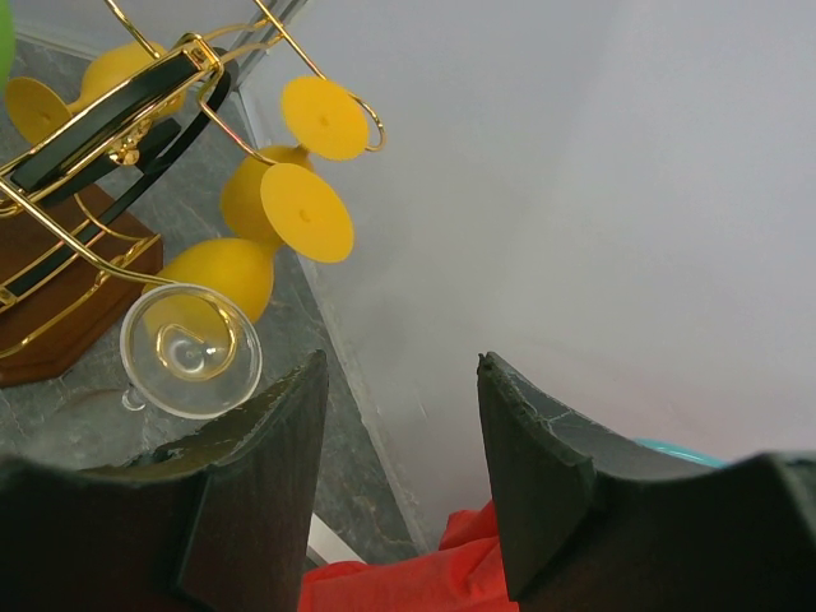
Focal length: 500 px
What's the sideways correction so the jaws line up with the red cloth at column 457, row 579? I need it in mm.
right by 34 millimetres
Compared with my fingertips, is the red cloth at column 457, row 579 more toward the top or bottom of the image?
bottom
